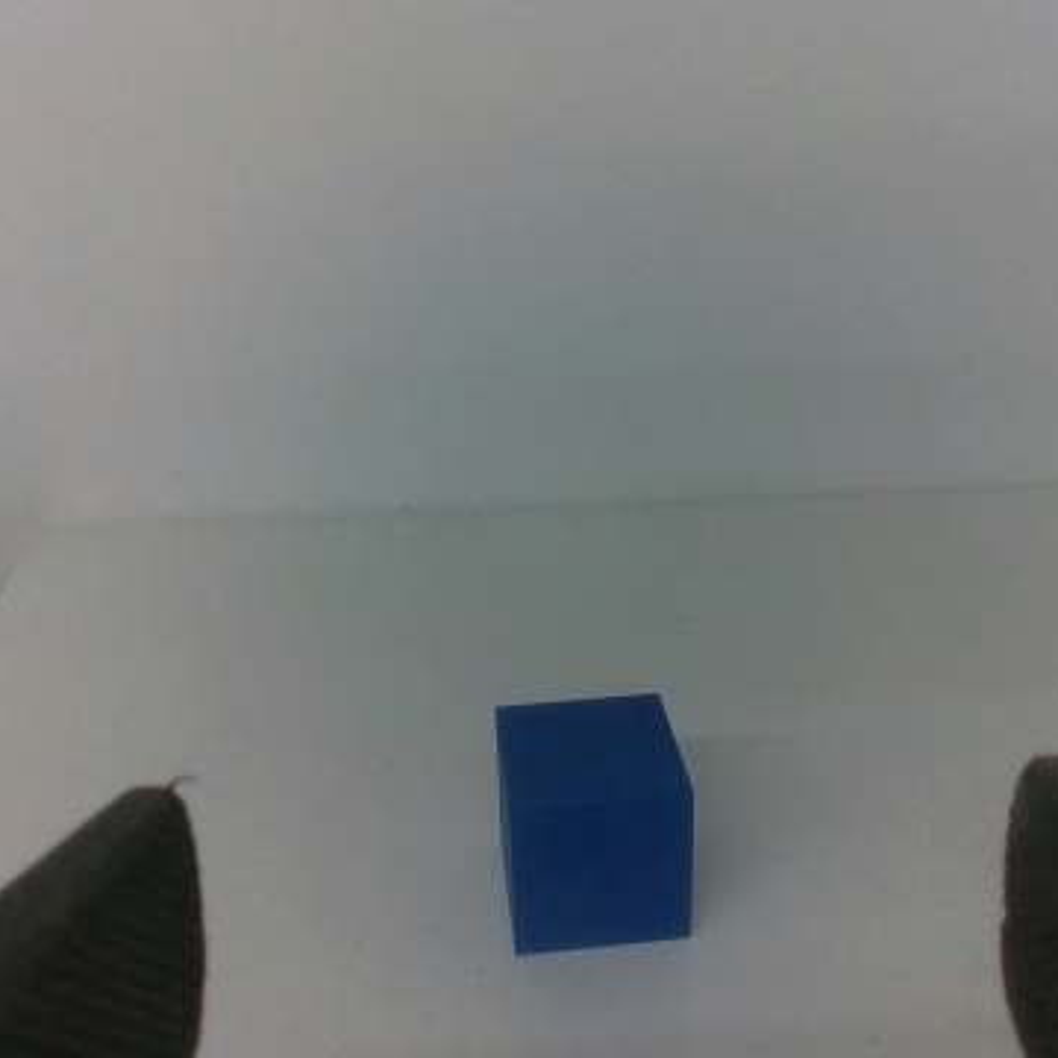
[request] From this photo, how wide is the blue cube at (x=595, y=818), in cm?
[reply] 5.0 cm
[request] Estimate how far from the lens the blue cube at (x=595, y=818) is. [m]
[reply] 0.354 m
